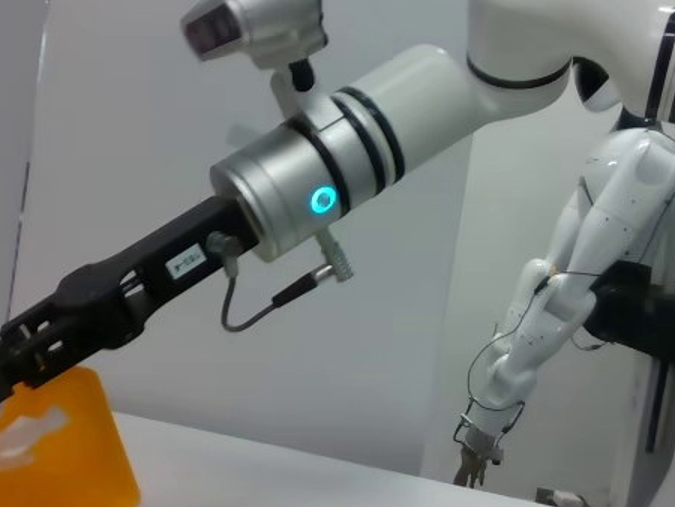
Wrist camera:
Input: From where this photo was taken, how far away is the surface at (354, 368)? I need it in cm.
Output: 84.4 cm.
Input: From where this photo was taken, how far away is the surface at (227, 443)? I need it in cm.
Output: 79.8 cm.
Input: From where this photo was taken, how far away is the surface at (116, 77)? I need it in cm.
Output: 83.5 cm.
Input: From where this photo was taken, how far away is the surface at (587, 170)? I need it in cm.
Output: 206.2 cm.
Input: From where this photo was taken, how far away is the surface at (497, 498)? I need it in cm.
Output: 76.3 cm.
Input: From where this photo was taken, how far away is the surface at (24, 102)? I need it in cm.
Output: 82.6 cm.
